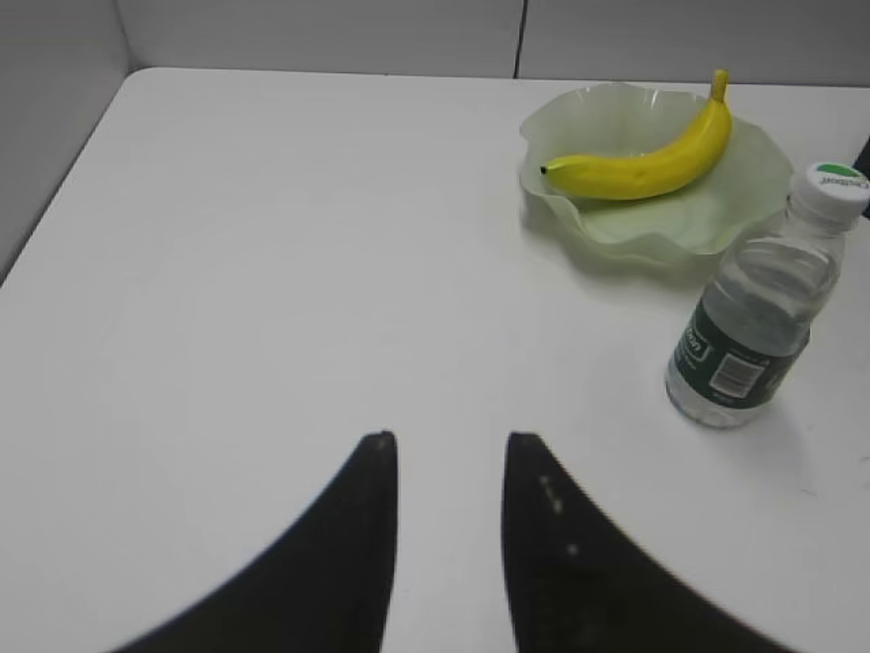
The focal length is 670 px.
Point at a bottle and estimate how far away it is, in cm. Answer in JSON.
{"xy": [748, 332], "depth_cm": 35.3}
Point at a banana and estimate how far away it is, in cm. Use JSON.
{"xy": [662, 170], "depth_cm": 54.8}
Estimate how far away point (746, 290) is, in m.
0.35
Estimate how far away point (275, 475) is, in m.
0.38
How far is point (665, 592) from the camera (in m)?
0.07
